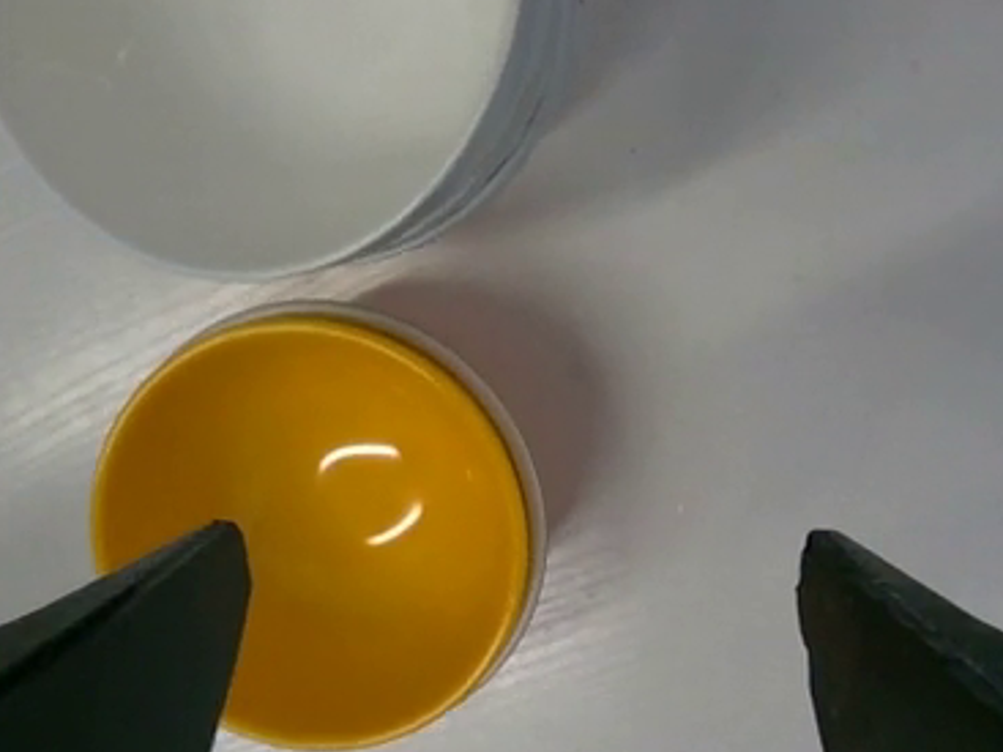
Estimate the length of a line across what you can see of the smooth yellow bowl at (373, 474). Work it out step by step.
Physical size ≈ 11.0 cm
Edge pixels: (187, 348), (466, 692)
Apparent size = √((466 − 187)² + (692 − 348)²) = 443 px
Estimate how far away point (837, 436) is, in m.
0.311
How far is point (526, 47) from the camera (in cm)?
20.3
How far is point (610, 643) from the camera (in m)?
0.332
